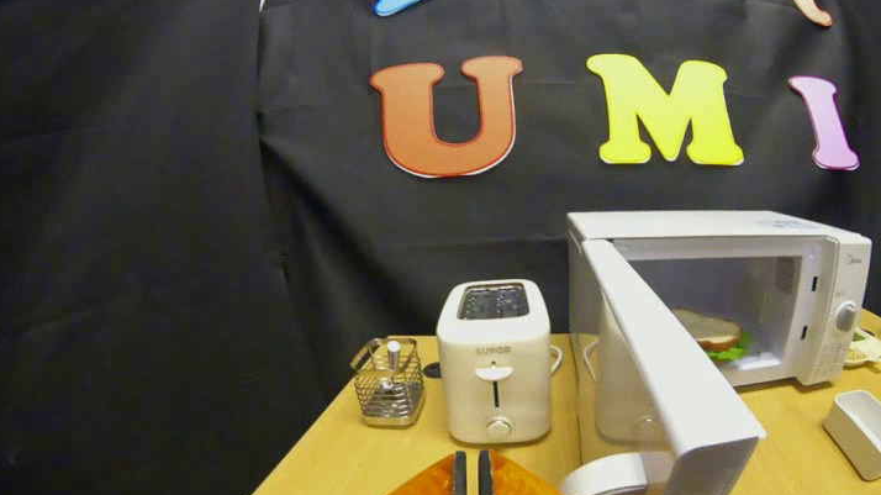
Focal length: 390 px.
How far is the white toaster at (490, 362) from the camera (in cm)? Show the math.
Physical size ≈ 12.4 cm
Edge pixels: (439, 368), (557, 356)
Apparent size = sqrt((557 - 439)^2 + (368 - 356)^2) = 119 px
Distance = focal length * physical size / apparent size = 390 * 12.4 / 119 = 40.6 cm
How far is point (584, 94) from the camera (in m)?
0.726
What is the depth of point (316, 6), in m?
0.649
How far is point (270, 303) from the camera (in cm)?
73.8
